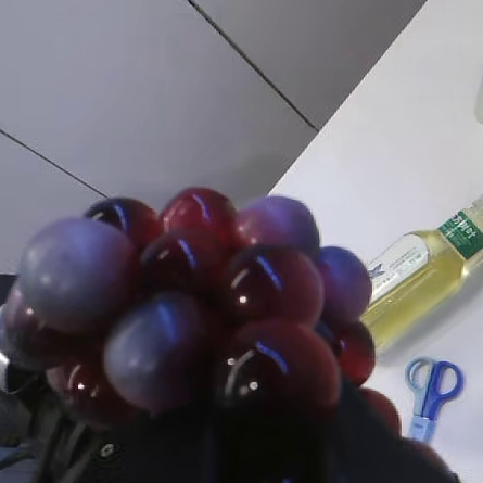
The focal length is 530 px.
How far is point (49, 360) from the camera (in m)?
0.105
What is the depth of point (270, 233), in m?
0.110
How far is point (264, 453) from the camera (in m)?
0.082
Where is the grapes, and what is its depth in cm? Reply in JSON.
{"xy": [189, 305], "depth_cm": 9.4}
